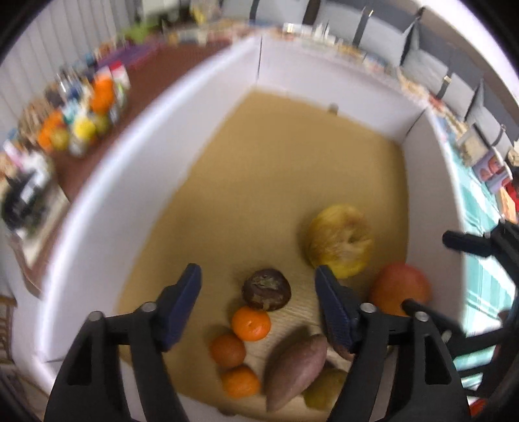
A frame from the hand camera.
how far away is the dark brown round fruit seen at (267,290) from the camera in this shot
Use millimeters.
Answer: About 149mm
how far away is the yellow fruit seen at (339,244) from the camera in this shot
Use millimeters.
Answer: About 152mm
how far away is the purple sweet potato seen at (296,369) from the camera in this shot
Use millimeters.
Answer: About 125mm
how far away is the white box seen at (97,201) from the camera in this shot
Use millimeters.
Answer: About 104mm
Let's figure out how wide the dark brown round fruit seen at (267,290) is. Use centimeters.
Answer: About 3.8cm
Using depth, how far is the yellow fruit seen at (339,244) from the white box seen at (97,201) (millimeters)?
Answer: About 185mm
